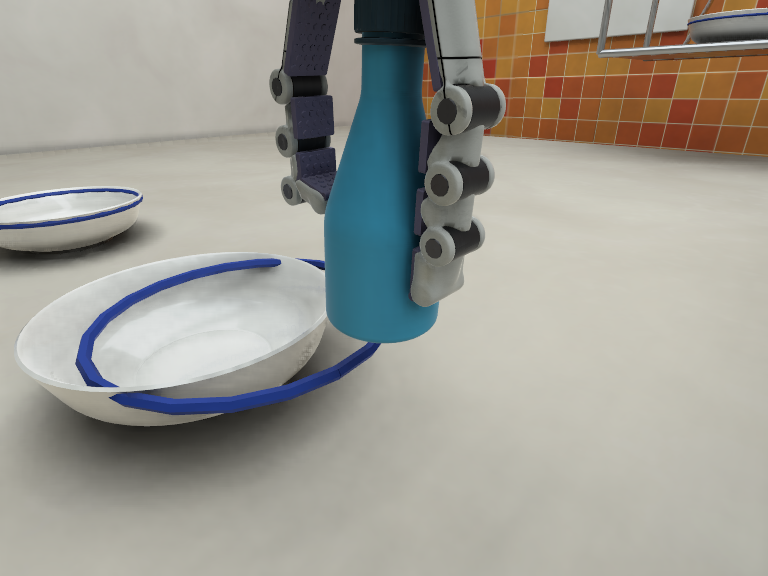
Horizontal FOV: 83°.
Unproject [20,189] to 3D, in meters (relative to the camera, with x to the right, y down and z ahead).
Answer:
(-0.811, -0.220, 0.972)

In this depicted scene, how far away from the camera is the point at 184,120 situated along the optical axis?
6.210 feet

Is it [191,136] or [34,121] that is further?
[191,136]

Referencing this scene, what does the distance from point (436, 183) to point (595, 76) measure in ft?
6.943

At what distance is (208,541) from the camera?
208 mm

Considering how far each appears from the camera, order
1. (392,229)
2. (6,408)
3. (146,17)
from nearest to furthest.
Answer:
1. (392,229)
2. (6,408)
3. (146,17)

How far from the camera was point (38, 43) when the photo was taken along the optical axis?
1.502 meters

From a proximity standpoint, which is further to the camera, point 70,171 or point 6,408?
point 70,171

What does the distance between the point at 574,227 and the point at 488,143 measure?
107.8 cm

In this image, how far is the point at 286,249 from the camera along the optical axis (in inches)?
23.03

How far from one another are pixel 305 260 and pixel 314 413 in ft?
0.489

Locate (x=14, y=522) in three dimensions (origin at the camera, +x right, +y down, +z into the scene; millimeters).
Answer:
(-185, 118, 219)

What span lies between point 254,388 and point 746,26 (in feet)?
4.446

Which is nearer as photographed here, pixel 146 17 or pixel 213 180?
pixel 213 180

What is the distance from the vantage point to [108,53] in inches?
64.69

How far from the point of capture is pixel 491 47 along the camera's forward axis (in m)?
2.161

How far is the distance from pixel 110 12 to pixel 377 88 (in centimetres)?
200.1

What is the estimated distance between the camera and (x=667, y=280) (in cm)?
47.6

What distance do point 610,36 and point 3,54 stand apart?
2221 mm

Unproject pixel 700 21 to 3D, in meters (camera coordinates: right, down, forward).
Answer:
(0.776, -0.654, 1.070)

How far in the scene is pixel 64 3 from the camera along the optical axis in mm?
1518

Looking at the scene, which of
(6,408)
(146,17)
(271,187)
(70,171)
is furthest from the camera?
(146,17)

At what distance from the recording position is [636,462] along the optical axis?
0.248 meters
